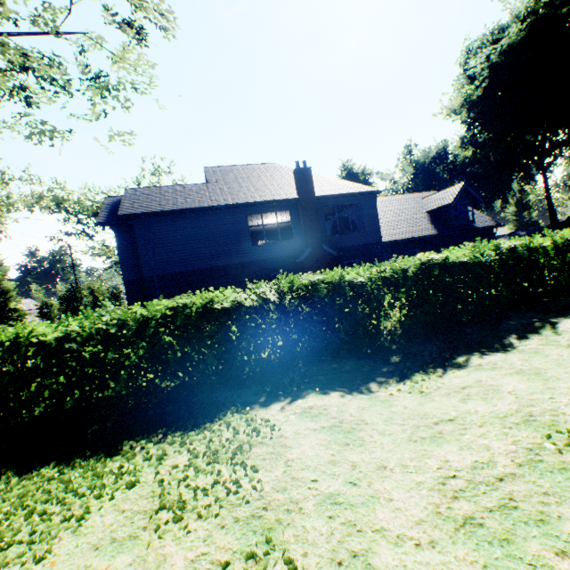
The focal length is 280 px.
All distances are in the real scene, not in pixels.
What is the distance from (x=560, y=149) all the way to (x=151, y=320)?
61429 mm

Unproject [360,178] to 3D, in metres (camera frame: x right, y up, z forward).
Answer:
(15.20, 21.50, 57.56)

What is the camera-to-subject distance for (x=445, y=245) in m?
21.0

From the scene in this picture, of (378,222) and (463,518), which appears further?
(378,222)

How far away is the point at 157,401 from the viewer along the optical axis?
6828mm

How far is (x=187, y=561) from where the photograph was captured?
2.67m

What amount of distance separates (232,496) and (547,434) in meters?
4.09

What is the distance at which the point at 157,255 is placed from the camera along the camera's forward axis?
15.9 m

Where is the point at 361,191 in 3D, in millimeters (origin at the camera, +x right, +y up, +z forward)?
(5081, 6269, 19016)

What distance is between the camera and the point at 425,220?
2208 cm

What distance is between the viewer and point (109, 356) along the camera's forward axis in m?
6.50

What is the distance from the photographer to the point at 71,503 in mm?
3762

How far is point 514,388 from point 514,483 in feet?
7.69

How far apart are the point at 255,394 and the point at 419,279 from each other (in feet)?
19.8

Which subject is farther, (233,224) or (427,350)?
(233,224)

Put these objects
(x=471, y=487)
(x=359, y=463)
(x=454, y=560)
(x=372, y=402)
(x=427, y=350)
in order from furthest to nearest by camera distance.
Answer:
(x=427, y=350) > (x=372, y=402) > (x=359, y=463) > (x=471, y=487) > (x=454, y=560)

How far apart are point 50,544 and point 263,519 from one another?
7.93ft

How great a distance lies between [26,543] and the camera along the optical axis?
325 centimetres

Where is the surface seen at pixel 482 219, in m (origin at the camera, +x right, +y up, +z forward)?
(15.63, 5.19, 22.58)

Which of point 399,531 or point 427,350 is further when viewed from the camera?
point 427,350

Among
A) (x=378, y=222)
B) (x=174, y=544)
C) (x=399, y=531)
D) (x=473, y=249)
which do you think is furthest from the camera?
(x=378, y=222)

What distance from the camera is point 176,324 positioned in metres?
6.64

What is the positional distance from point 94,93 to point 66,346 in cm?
630
